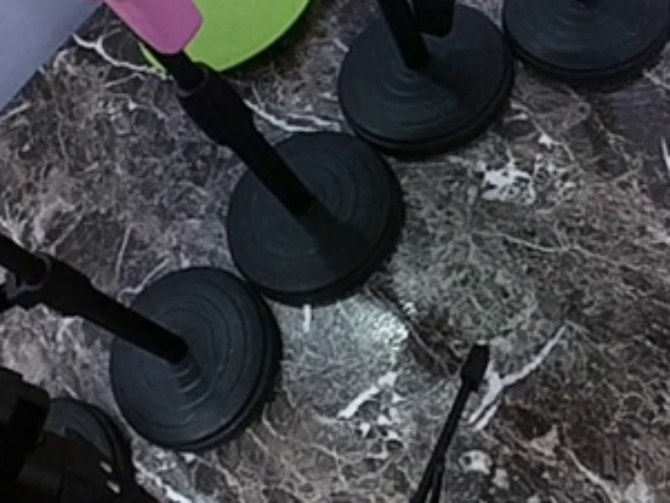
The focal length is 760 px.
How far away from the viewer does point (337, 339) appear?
42.6 cm

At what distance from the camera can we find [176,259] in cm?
48.6

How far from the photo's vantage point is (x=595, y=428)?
1.171 feet

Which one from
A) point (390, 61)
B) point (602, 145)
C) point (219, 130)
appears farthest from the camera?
point (390, 61)

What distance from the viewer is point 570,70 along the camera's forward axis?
42.4 cm

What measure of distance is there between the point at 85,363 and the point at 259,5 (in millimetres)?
278

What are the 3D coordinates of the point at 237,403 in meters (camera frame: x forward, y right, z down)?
(0.415, -0.055, 0.084)

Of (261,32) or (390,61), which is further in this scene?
(261,32)

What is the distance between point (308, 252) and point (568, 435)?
0.573 ft

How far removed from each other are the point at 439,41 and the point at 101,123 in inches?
10.57

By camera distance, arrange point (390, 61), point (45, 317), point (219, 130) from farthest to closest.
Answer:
point (45, 317) → point (390, 61) → point (219, 130)

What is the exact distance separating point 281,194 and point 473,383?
0.14 metres

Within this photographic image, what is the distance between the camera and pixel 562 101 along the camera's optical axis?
432mm

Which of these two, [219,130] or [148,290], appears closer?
[219,130]

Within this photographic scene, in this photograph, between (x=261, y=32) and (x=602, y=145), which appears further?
(x=261, y=32)

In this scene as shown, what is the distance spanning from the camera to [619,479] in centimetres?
34.3

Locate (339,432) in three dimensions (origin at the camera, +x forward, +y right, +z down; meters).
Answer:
(0.404, 0.001, 0.097)

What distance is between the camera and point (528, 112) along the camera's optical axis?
43.8 centimetres

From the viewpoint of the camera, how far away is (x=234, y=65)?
0.52 meters

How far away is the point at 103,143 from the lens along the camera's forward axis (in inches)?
21.75

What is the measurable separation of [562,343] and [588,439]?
0.171 feet

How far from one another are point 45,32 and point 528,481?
1.858 feet

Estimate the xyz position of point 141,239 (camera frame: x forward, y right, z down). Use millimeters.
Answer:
(504, -130, -7)
